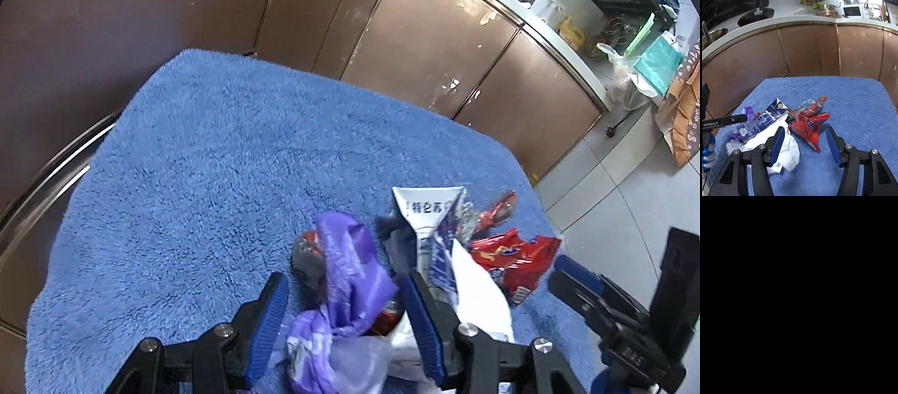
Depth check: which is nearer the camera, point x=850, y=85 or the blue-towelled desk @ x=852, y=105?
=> the blue-towelled desk @ x=852, y=105
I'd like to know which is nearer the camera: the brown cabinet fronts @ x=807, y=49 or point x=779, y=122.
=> point x=779, y=122
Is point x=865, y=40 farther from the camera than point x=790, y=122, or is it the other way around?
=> point x=865, y=40
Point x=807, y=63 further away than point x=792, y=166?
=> yes
